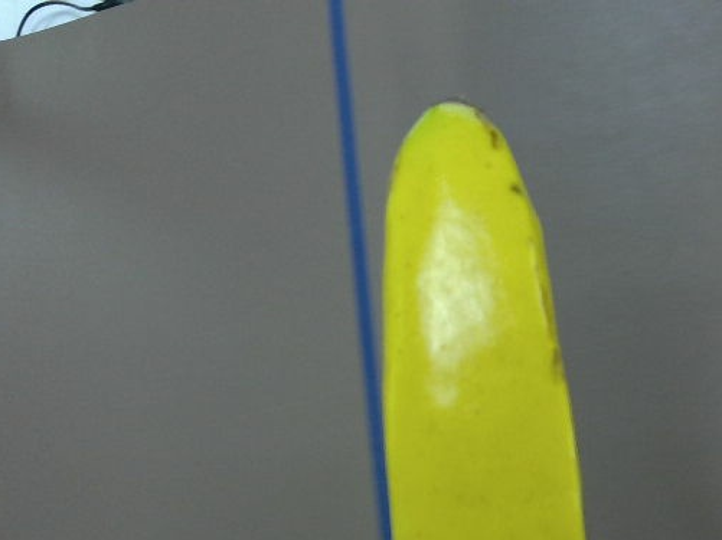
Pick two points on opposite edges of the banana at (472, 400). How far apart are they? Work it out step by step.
Physical size ≈ 3.8 cm
Opposite edges: (385, 408), (566, 392)
Apparent size = √((566 − 385)² + (408 − 392)²) = 182 px
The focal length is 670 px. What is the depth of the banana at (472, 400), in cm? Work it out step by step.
Depth = focal length × physical size / apparent size = 670 × 3.8 / 182 = 14.0 cm
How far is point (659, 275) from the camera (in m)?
0.351
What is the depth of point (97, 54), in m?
0.472
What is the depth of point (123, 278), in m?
0.460
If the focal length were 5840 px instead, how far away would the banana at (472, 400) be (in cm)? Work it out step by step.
Depth = focal length × physical size / apparent size = 5840 × 3.8 / 182 = 121.9 cm
